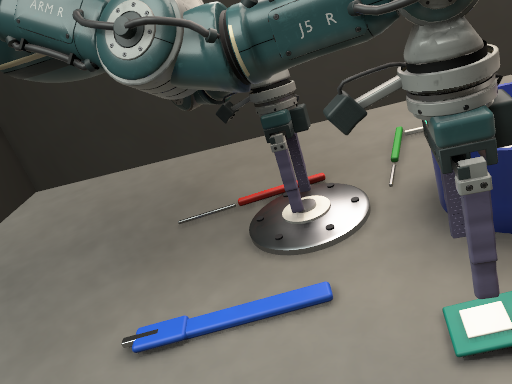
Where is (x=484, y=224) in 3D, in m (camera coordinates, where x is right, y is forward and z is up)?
(0.166, 0.353, -0.024)

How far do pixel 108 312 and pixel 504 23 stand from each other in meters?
2.480

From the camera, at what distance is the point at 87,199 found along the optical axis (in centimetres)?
116.0

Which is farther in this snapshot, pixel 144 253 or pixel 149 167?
pixel 149 167

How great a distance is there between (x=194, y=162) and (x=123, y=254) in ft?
1.217

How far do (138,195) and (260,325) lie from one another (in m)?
0.591

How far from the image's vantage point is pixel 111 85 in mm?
2885

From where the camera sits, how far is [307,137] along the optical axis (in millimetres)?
1073

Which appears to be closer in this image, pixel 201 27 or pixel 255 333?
pixel 201 27

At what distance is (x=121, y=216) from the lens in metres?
1.000

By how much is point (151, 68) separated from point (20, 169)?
3.203m

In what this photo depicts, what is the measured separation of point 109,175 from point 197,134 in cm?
170.6

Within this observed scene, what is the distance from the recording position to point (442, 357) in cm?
45.2

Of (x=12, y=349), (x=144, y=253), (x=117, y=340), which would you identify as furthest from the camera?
(x=144, y=253)

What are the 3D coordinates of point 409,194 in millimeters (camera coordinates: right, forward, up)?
(229, 727, -4)

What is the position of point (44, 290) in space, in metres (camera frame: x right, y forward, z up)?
(-0.354, 0.816, -0.165)

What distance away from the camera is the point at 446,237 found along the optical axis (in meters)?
0.609

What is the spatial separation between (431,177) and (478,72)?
44.4 cm

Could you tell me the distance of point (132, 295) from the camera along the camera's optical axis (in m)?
0.716

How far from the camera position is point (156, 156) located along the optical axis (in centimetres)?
306.4

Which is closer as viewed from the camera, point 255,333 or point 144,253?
point 255,333

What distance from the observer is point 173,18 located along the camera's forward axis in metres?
0.357

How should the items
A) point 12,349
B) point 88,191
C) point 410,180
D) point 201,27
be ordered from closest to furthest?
point 201,27 → point 12,349 → point 410,180 → point 88,191
